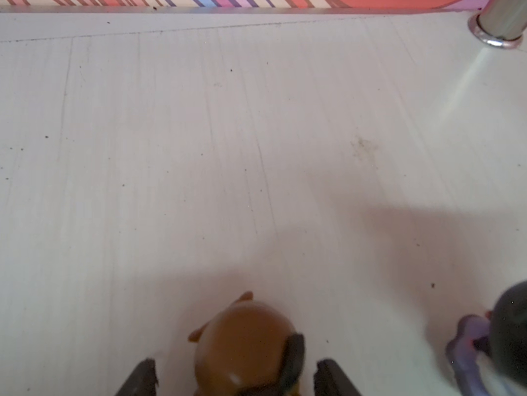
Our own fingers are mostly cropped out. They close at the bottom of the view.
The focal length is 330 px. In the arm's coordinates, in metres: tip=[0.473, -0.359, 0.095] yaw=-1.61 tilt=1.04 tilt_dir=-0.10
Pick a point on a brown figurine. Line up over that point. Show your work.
Brown figurine: at (242, 343)
Spot straight below the gripper: (235, 379)
Gap right in the image ≈ -0.001 m
Gap up in the image ≈ 0.004 m
Image right, in the arm's axes = (cos(yaw), sin(yaw)) = (cos(-1.61), sin(-1.61)) = (-0.039, -0.999)
Image up, in the arm's axes = (-sin(yaw), cos(yaw)) = (0.999, -0.039)
Move = gap right × image right + gap up × image up = -0.001 × (-0.039, -0.999) + 0.004 × (0.999, -0.039) = (0.004, 0.001) m
New position = tip + move = (0.473, -0.359) + (0.004, 0.001) = (0.477, -0.358) m
Length of the move = √(0.004² + 0.001²) = 0.004 m
Lined up already (within 0.02 m)? 0.004 < 0.02, so yes
